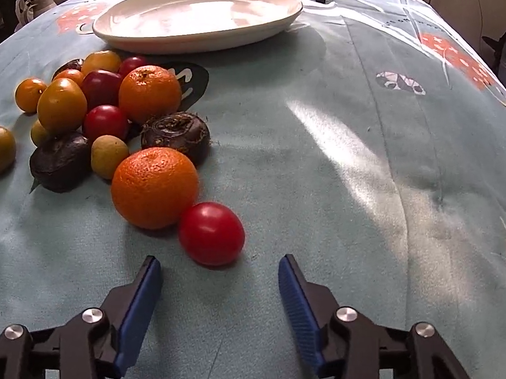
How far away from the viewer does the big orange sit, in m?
Maybe 0.123 metres.

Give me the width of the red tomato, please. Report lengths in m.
Roughly 0.031 metres.

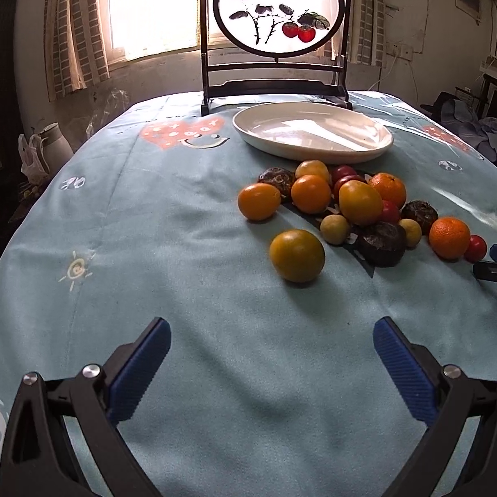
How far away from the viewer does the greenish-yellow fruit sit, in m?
Maybe 0.170 metres.

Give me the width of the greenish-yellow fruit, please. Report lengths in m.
Roughly 0.037 metres.

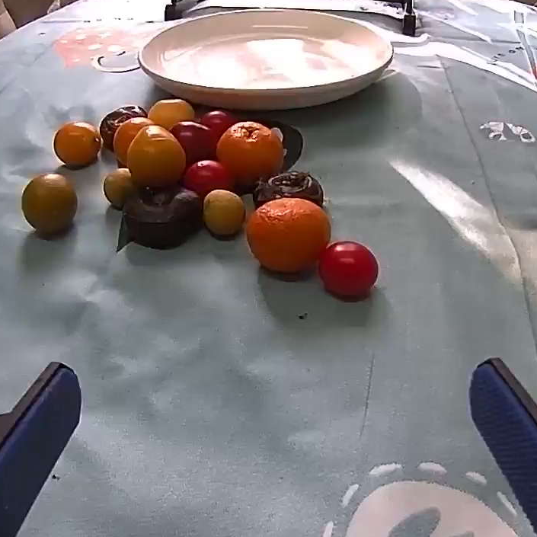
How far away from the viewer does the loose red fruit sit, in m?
Maybe 0.233 metres.

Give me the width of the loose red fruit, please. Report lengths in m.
Roughly 0.032 metres.

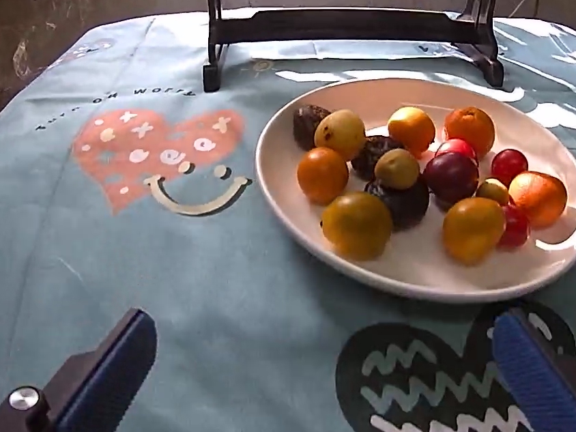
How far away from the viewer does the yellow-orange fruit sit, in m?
Maybe 0.296 metres.

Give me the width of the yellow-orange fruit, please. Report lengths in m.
Roughly 0.035 metres.

